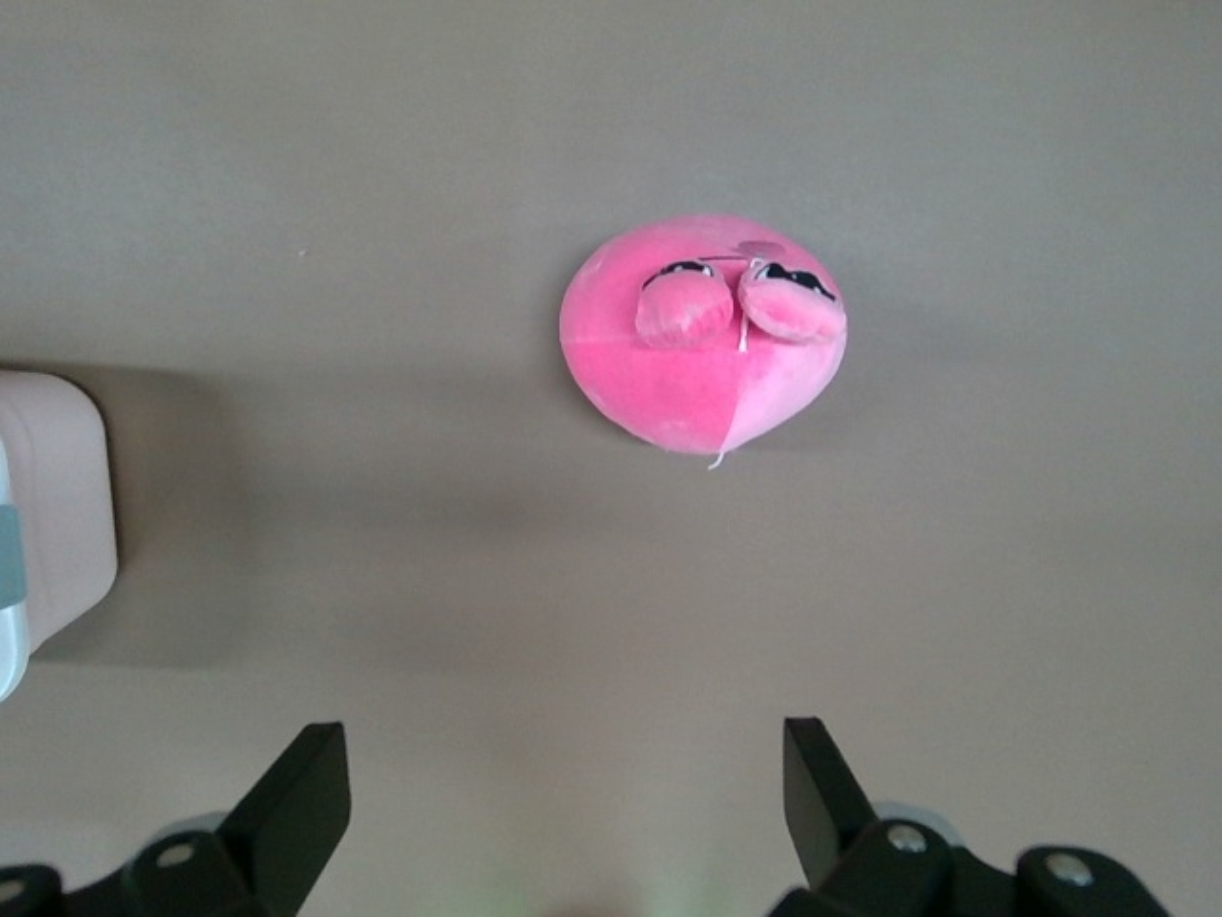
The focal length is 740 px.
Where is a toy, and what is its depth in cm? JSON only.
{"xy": [701, 352], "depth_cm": 41.4}
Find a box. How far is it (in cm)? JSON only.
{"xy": [54, 509], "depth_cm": 51.2}
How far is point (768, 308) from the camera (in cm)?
37.6
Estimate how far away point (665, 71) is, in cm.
52.4
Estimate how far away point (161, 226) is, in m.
0.554
